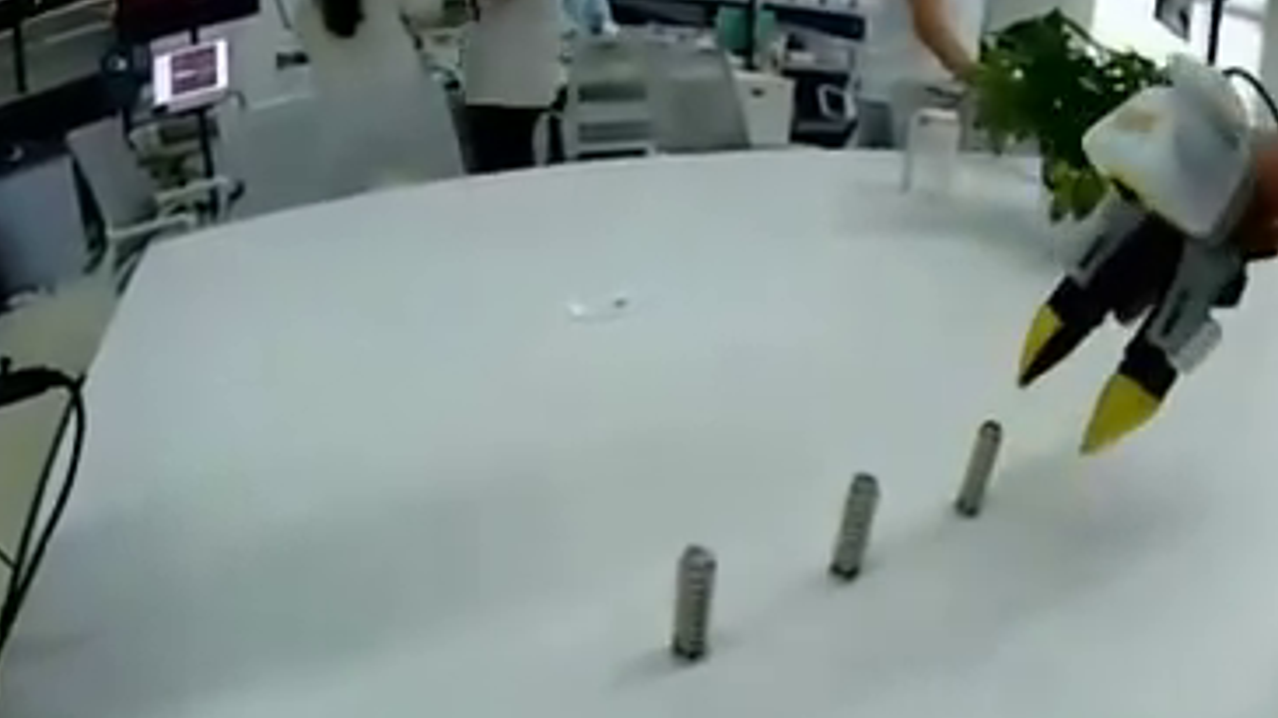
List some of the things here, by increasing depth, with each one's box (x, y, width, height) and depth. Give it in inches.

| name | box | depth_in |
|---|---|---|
| silver metal cylinder | [672, 546, 46, 116] | 11.3 |
| silver metal cylinder | [830, 473, 49, 108] | 13.2 |
| green potted plant | [973, 11, 189, 210] | 29.9 |
| computer monitor | [154, 39, 77, 73] | 90.9 |
| gray mesh chair | [651, 46, 98, 108] | 102.7 |
| gray mesh chair | [560, 35, 98, 126] | 110.0 |

